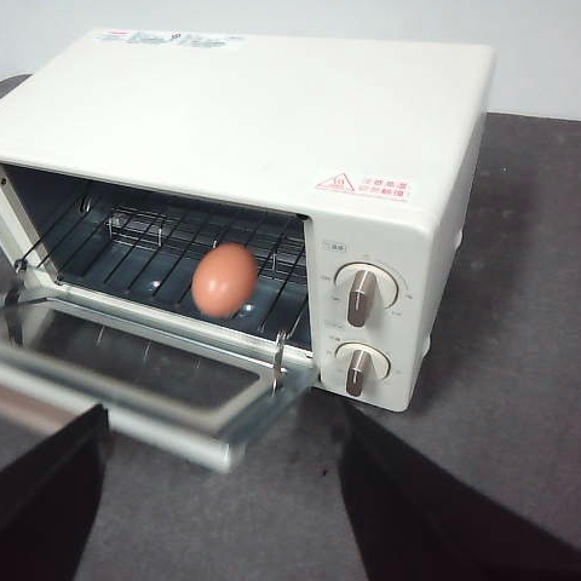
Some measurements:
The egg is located 11.1 in from the end effector's fingertips.
